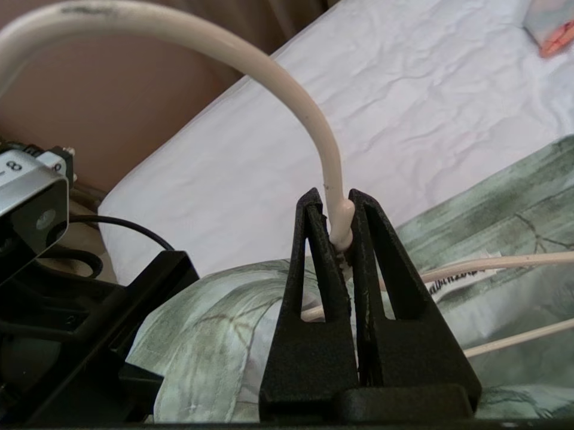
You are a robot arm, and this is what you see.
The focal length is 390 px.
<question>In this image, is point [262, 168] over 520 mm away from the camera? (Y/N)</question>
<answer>Y</answer>
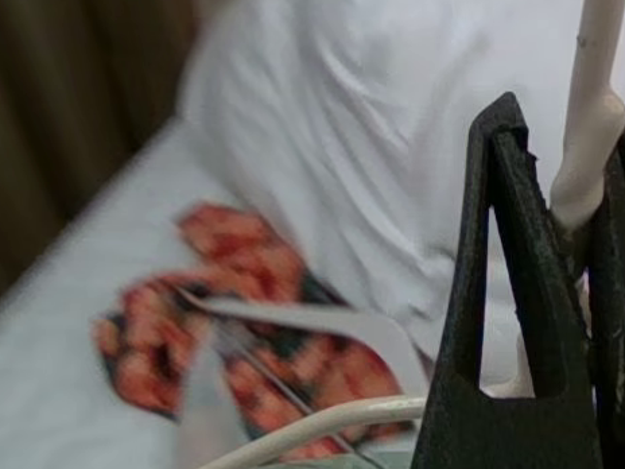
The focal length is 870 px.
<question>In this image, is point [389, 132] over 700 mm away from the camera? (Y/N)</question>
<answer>Y</answer>
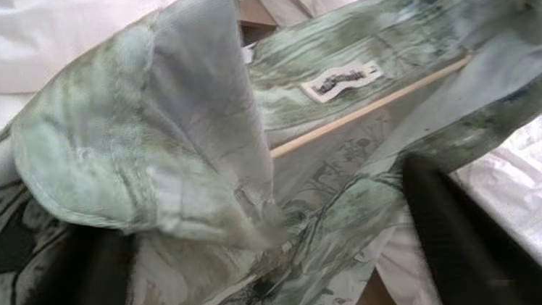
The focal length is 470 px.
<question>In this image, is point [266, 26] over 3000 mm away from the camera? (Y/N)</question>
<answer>N</answer>
